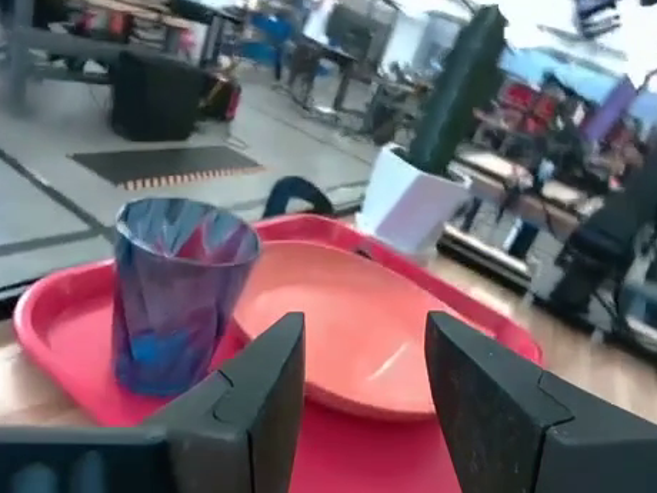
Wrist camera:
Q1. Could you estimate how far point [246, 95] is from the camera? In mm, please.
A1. 5200 millimeters

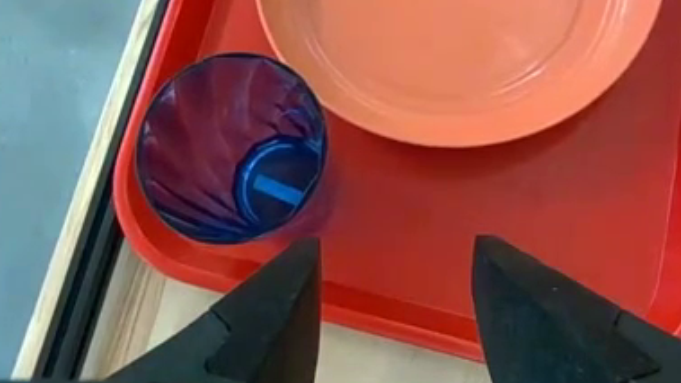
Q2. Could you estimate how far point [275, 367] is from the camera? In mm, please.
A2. 68 millimeters

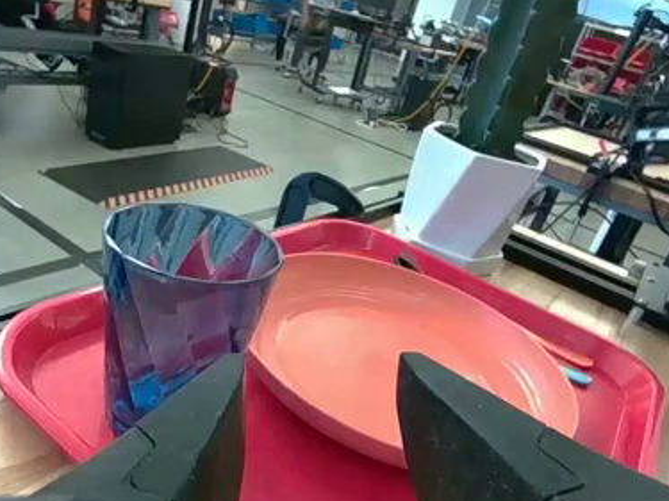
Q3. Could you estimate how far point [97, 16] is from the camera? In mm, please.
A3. 3430 millimeters

